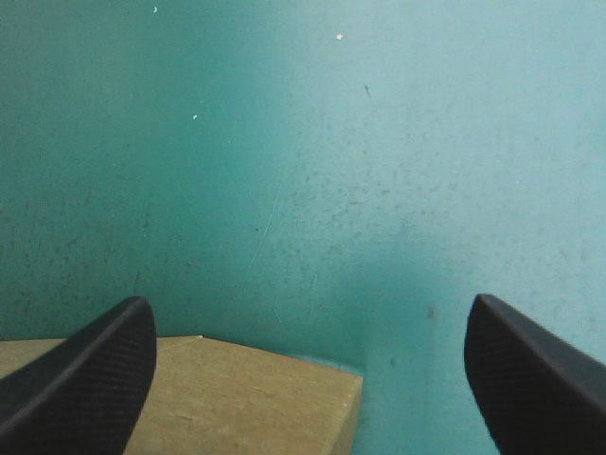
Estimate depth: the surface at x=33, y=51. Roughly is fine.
Seen from the camera, the surface at x=33, y=51 lies at a depth of 35 cm.
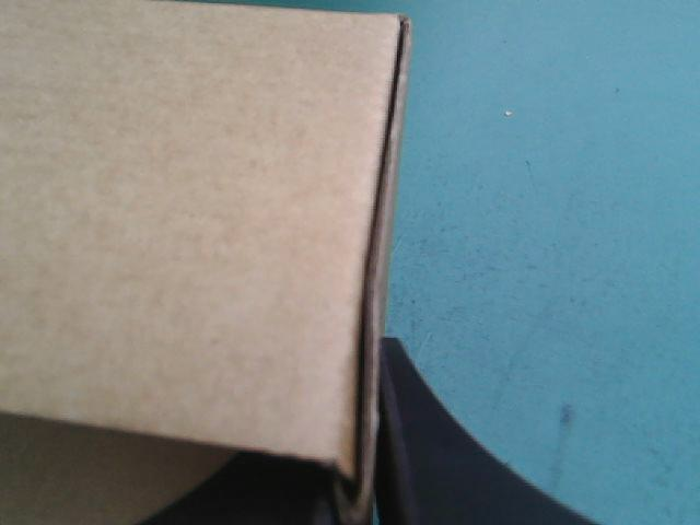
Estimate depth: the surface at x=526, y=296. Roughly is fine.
Seen from the camera, the surface at x=526, y=296 lies at a depth of 28 cm.
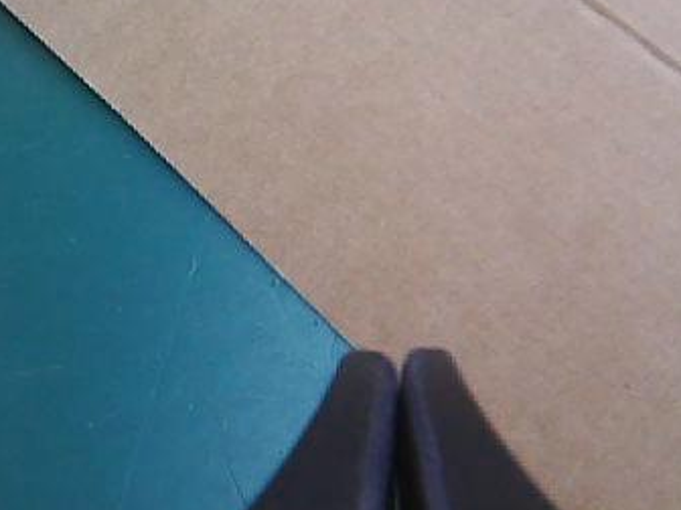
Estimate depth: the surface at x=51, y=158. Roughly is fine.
Seen from the camera, the surface at x=51, y=158 lies at a depth of 26 cm.
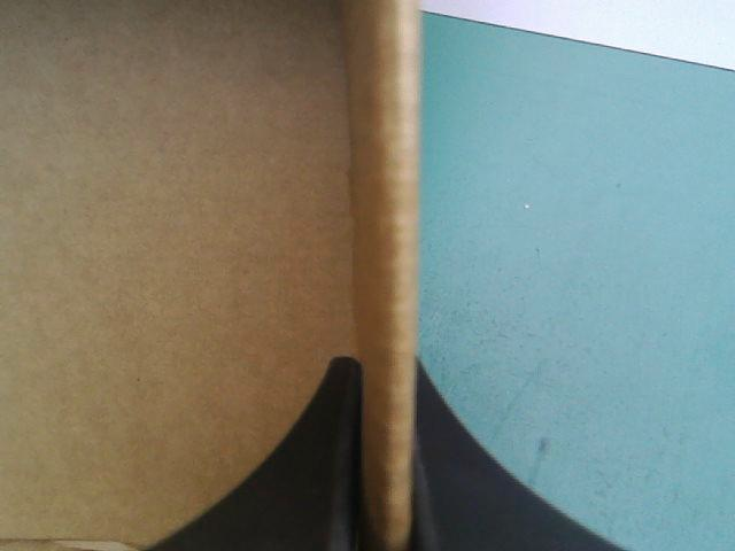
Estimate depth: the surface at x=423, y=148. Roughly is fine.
Seen from the camera, the surface at x=423, y=148 lies at a depth of 51 cm.
